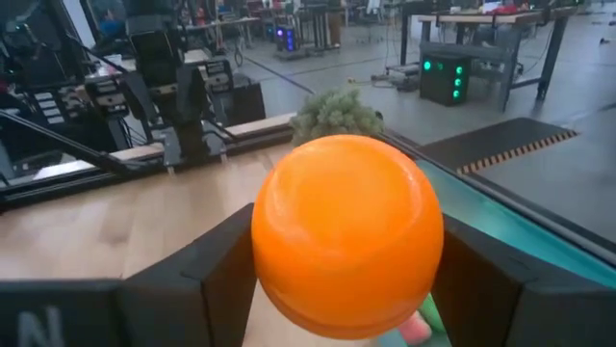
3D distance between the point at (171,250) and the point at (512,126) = 10.8 feet
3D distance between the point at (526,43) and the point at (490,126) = 5.1 feet
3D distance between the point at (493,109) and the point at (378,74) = 6.2 feet
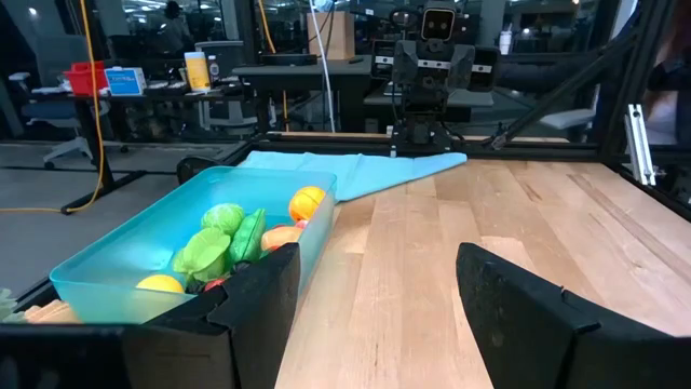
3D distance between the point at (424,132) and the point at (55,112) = 12.0 feet
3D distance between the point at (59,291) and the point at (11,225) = 8.8 feet
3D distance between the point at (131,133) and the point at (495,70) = 13.1 feet
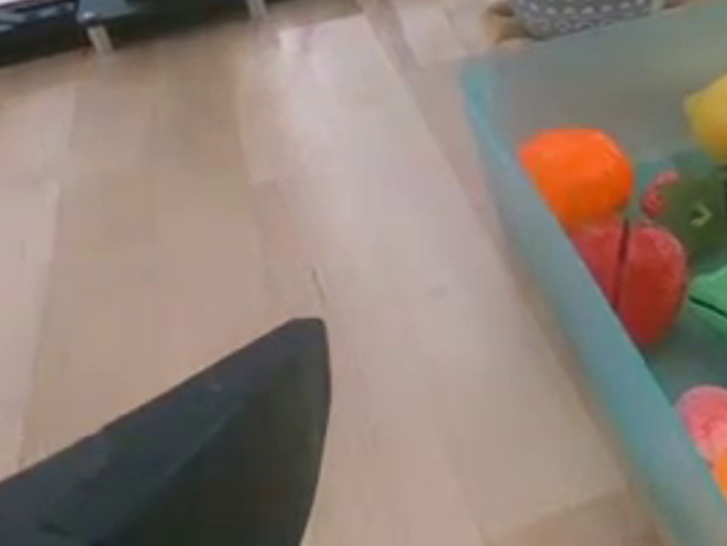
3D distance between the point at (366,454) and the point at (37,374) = 0.5 feet
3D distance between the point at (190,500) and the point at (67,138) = 1.7 feet
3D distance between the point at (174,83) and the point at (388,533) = 1.2 feet
